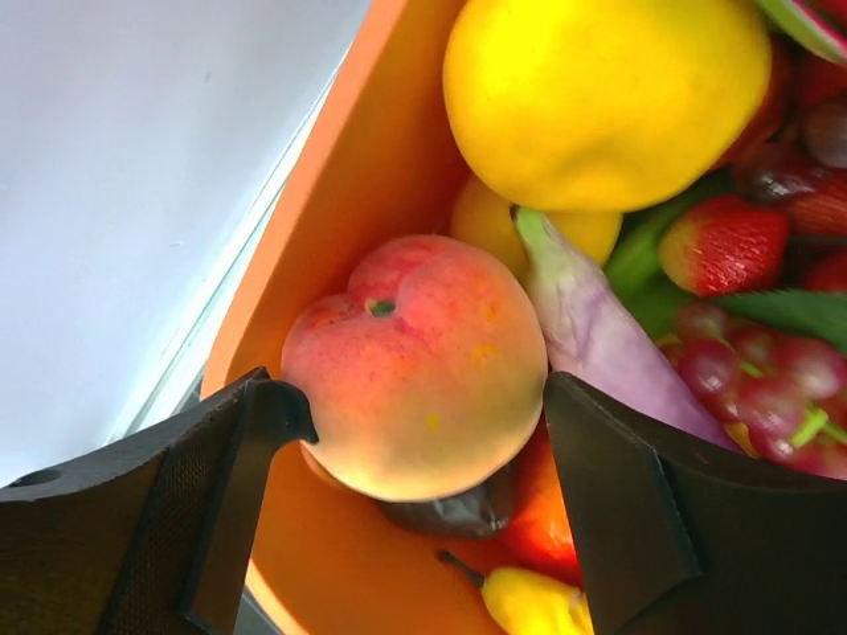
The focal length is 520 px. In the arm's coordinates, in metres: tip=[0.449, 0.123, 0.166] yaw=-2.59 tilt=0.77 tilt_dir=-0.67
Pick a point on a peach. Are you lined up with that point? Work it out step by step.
Peach: at (418, 364)
Where the gripper would land, going straight down: (413, 383)
Offset right in the picture ≈ 0.007 m
Offset up in the picture ≈ 0.009 m
Picture right, in the arm's axes = (cos(yaw), sin(yaw)) = (cos(-2.59), sin(-2.59)) = (-0.852, -0.524)
Picture up, in the arm's axes = (-sin(yaw), cos(yaw)) = (0.524, -0.852)
Move = offset right · picture right + offset up · picture up = 0.007 · (-0.852, -0.524) + 0.009 · (0.524, -0.852) = (-0.001, -0.011) m
New position = tip + move = (0.449, 0.123) + (-0.001, -0.011) = (0.448, 0.112) m
Length of the move = √((-0.001)² + (-0.011)²) = 0.011 m
Lined up (within 0.02 m)? 0.011 < 0.02, so yes
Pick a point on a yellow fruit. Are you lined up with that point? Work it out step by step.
Yellow fruit: at (598, 105)
Where the gripper would land, going straight down: (413, 383)
Offset right in the picture ≈ 0.047 m
Offset up in the picture ≈ 0.071 m
Picture right, in the arm's axes = (cos(yaw), sin(yaw)) = (cos(-2.59), sin(-2.59)) = (-0.852, -0.524)
Picture up, in the arm's axes = (-sin(yaw), cos(yaw)) = (0.524, -0.852)
Move = offset right · picture right + offset up · picture up = 0.047 · (-0.852, -0.524) + 0.071 · (0.524, -0.852) = (-0.003, -0.085) m
New position = tip + move = (0.449, 0.123) + (-0.003, -0.085) = (0.446, 0.038) m
Length of the move = √((-0.003)² + (-0.085)²) = 0.085 m
Lined up (within 0.02 m)? 0.085 ≥ 0.02, so no
